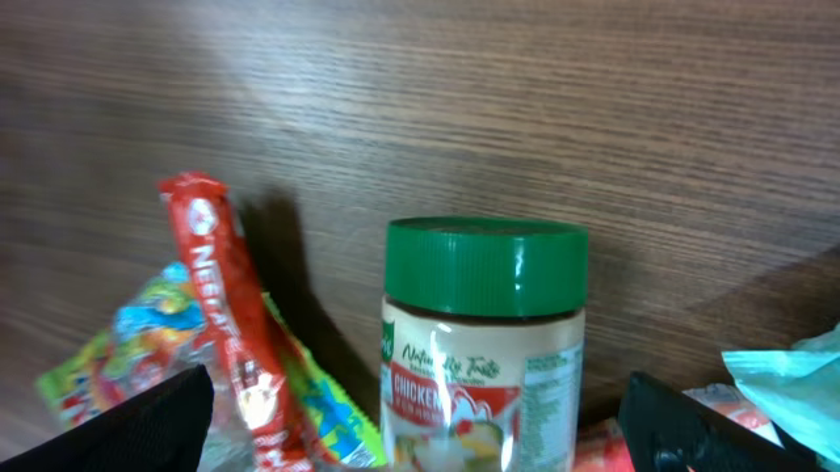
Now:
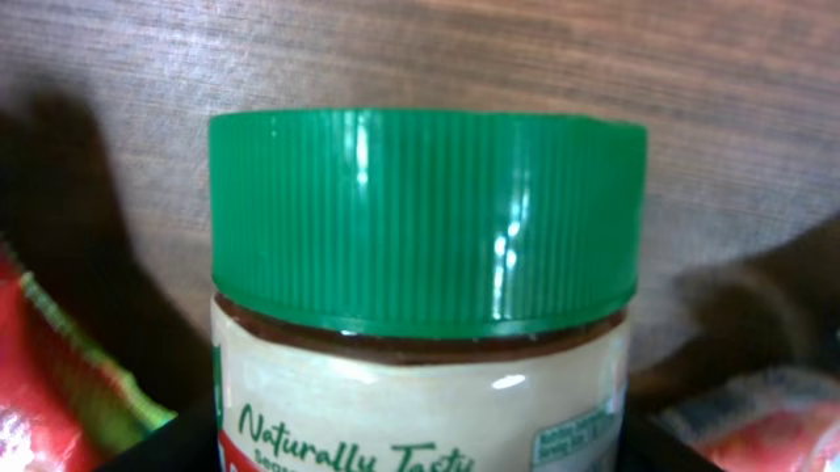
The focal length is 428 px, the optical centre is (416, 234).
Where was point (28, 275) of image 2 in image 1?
[266, 294]
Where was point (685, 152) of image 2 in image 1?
[639, 236]
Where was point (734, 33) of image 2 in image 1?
[664, 164]
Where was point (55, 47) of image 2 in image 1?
[282, 176]
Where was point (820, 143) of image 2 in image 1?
[732, 232]
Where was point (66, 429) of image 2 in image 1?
[277, 374]
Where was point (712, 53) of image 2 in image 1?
[651, 176]
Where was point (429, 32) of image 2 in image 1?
[477, 166]
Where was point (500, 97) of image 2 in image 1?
[519, 202]
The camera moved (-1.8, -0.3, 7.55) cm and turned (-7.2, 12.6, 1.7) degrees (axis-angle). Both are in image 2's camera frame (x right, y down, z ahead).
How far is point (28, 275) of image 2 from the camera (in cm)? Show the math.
Match in image 1: (266, 294)
Lens distortion: small
Corrected for the turn = (266, 294) rotated by (7.2, -12.6, -1.7) degrees = (153, 250)
Disparity in x = 153 - 28 = 125 px
Pixels from centre = 153 - 416 = -263 px
Depth = (focal length · move right - pixels from centre · move ahead) / disparity = (428 · (-1.8) - (-263) · 7.55) / 125 = (-770.4 - (-1985.65)) / 125 = 1215.25 / 125 = 9.7 cm
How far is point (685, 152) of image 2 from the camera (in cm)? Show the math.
Match in image 1: (639, 236)
Lens distortion: small
Corrected for the turn = (639, 236) rotated by (7.2, -12.6, -1.7) degrees = (530, 179)
Disparity in x = 530 - 685 = -155 px
Pixels from centre = 530 - 416 = 114 px
Depth = (focal length · move right - pixels from centre · move ahead) / disparity = (428 · (-1.8) - 114 · 7.55) / (-155) = (-770.4 - 860.7) / (-155) = -1631.1 / (-155) = 10.5 cm
